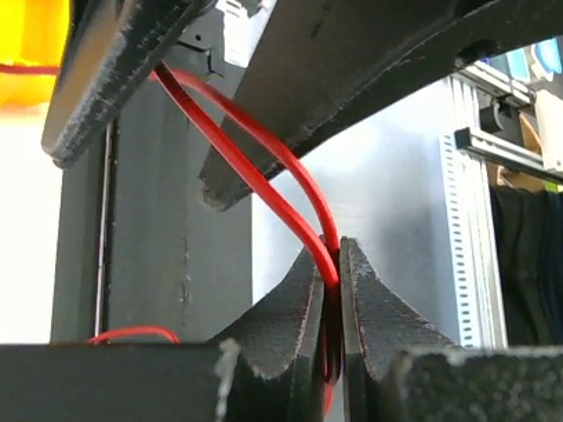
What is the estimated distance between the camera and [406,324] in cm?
8.4

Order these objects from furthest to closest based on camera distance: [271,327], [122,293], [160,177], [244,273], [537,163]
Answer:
[537,163] > [244,273] > [160,177] > [122,293] > [271,327]

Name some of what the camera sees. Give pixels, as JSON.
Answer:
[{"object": "red cable", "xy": [242, 163]}]

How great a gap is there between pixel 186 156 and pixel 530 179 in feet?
2.670

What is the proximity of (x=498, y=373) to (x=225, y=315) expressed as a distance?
0.450 meters

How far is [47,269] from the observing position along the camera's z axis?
39.3 centimetres

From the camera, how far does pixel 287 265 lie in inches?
20.83

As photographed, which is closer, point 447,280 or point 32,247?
point 32,247

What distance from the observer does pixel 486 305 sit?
73.5cm

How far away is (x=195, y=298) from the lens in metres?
0.457

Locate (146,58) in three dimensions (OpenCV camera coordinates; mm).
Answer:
(-26, -30, 107)

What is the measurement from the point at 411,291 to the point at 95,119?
0.579 m

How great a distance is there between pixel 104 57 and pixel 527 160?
33.71 inches

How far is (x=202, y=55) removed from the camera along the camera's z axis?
0.506 meters

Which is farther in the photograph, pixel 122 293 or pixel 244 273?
pixel 244 273

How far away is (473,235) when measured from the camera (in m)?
0.748

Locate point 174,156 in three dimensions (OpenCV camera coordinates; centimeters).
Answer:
(-9.0, -4.7, 47.0)

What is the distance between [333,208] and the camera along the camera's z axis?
0.585m
